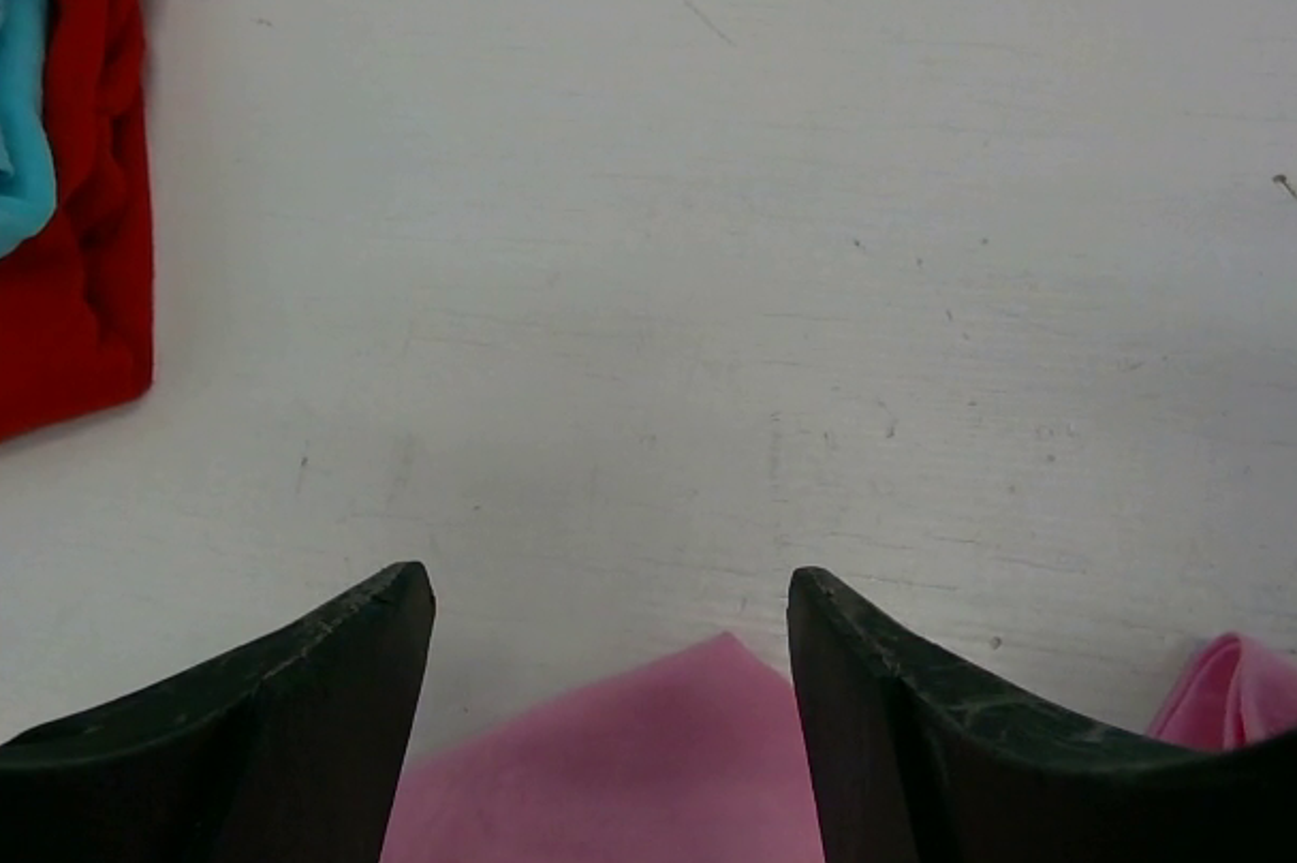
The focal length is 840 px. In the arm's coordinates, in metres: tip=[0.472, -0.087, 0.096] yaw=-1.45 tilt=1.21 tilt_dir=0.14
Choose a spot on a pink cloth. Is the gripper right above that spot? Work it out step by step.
Pink cloth: at (1238, 695)
Going straight down, the gripper lands at: (634, 648)
Gap right in the image ~ 0.142 m
Gap up in the image ~ -0.015 m
Image right, in the arm's axes = (cos(yaw), sin(yaw)) = (cos(-1.45), sin(-1.45)) = (0.121, -0.993)
Image up, in the arm's axes = (-sin(yaw), cos(yaw)) = (0.993, 0.121)
Move = gap right * image right + gap up * image up = 0.142 * (0.121, -0.993) + (-0.015) * (0.993, 0.121) = (0.002, -0.143) m
New position = tip + move = (0.472, -0.087) + (0.002, -0.143) = (0.474, -0.230) m
Distance to move = sqrt(0.002**2 + (-0.143)**2) = 0.143 m
Lined up (within 0.02 m)? 0.143 >= 0.02, so no
